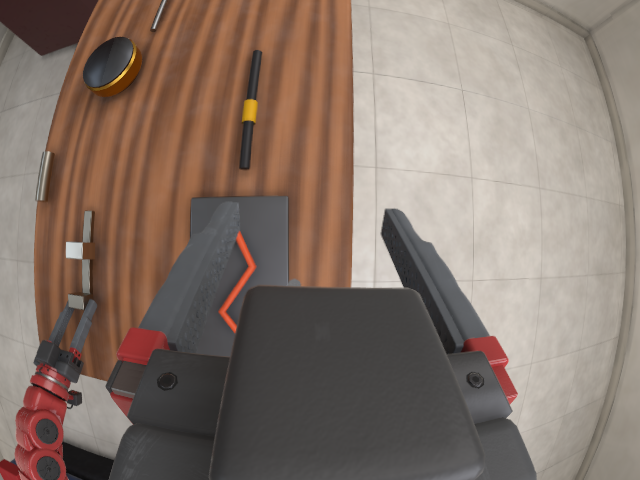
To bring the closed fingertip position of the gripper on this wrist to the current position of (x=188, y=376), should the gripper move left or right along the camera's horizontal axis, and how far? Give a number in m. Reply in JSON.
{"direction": "left", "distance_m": 0.023}

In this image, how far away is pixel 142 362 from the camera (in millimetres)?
64

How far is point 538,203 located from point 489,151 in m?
0.42

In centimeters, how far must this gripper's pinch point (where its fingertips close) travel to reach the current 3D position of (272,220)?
30.1

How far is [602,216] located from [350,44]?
6.940ft

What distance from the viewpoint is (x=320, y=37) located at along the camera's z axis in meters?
0.49

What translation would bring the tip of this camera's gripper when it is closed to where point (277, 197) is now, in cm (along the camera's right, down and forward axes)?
(-6.1, -5.4, 29.5)

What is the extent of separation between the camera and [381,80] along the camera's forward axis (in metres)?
1.33

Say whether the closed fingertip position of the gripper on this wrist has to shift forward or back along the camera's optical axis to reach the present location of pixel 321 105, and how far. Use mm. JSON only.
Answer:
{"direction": "forward", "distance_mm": 321}

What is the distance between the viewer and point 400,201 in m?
1.31

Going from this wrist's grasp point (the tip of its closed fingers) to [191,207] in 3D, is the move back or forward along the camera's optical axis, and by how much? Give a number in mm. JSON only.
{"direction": "forward", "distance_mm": 284}

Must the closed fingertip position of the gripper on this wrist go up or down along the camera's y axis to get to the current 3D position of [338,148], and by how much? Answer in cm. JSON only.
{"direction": "up", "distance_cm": 14.0}

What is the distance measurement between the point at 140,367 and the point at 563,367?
2.21 meters

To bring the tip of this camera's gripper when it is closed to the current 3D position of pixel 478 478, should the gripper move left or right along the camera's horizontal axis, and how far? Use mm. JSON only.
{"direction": "right", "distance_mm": 33}

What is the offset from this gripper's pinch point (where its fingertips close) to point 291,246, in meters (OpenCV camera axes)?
(-0.040, 0.022, 0.308)

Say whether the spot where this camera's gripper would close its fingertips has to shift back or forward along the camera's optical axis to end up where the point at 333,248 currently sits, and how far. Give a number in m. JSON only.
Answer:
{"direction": "forward", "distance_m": 0.313}

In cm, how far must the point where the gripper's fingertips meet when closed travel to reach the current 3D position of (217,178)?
35.5

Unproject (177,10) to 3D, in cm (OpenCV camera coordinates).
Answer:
(-31.0, -49.9, 47.4)

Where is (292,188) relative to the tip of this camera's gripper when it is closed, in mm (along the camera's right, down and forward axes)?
(-39, -70, 311)

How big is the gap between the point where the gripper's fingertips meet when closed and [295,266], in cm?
31.4
